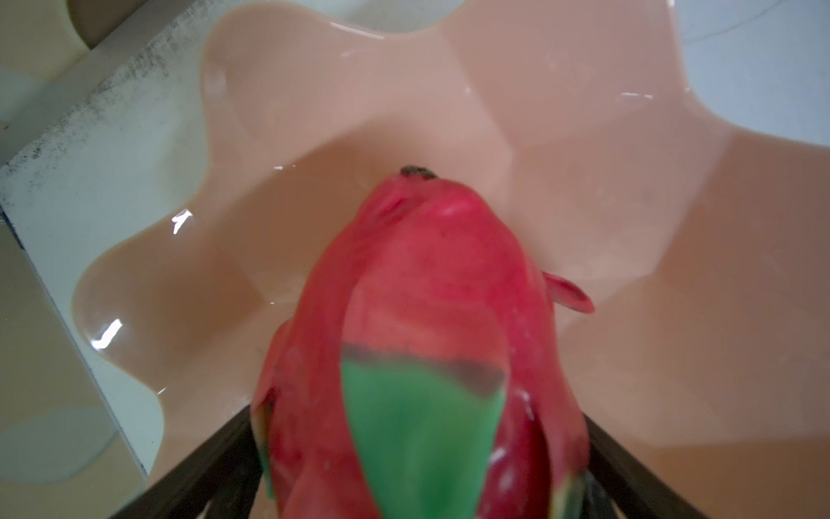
(1) how much further does the gripper need to advance to be level with the peach-pink petal-edged dish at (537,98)
I need it in cm. Round it.
Solution: 4 cm
(2) The gripper needs to line up with the peach-pink petal-edged dish; what side-to-side move does that take? I need it in cm. Round it.
Solution: right by 4 cm
(3) Identify whether the end effector should move up or down in the wrist image to point at the peach-pink petal-edged dish.
Solution: up
